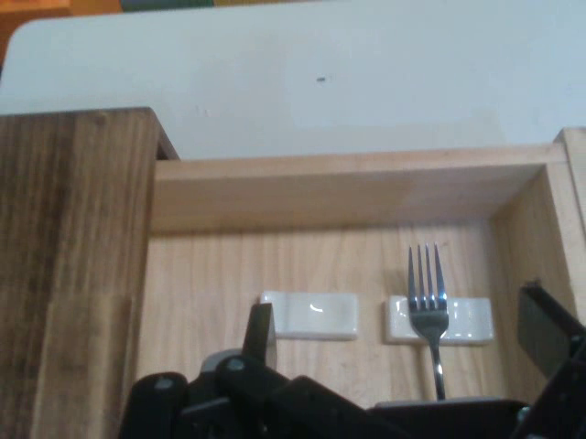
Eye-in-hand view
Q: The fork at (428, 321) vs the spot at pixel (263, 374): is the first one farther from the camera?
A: Yes
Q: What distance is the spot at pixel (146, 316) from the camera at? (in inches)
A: 16.7
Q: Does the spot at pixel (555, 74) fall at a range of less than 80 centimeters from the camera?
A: Yes
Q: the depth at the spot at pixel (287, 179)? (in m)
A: 0.383
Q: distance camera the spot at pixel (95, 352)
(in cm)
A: 30.8
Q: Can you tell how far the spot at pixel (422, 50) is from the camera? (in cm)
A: 54.6
